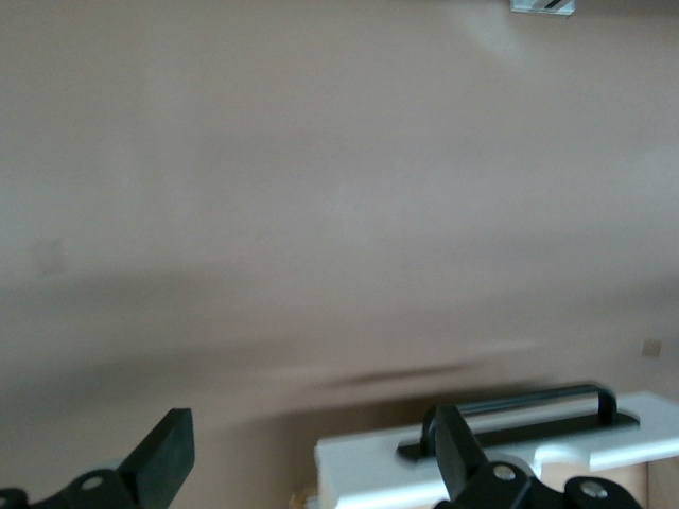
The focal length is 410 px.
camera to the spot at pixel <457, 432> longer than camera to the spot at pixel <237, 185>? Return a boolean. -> false
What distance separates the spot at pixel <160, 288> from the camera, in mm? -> 384 mm
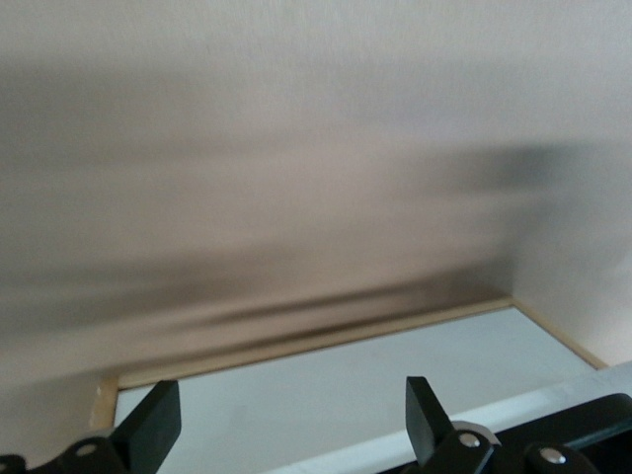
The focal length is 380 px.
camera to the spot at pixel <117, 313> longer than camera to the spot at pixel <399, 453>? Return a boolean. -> true
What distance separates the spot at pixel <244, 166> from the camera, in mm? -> 215 mm
